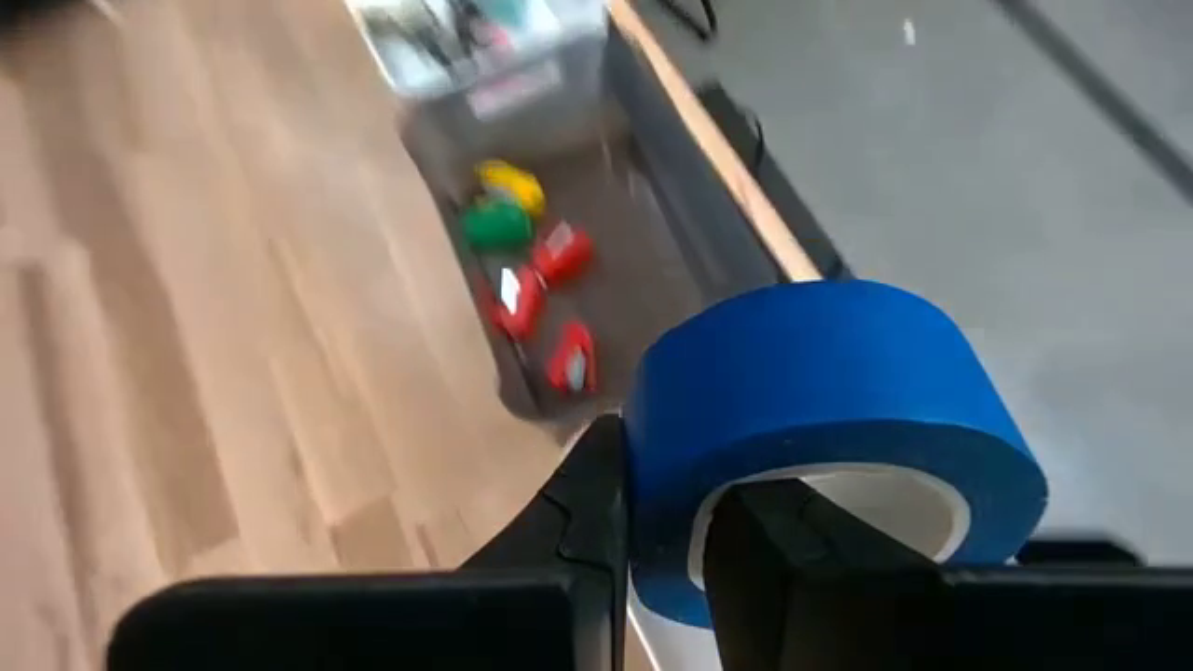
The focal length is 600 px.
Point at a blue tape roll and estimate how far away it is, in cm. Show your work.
Pixel: (822, 371)
Edge pixels: (634, 479), (1000, 399)
Size in pixels = sqrt((1000 - 634)**2 + (479 - 399)**2) = 375 px
Physical size ~ 5.1 cm
Distance = focal length * physical size / size in pixels = 600 * 5.1 / 375 = 8.2 cm
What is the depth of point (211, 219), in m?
0.390
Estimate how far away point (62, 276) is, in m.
0.379
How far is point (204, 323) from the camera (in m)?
0.366
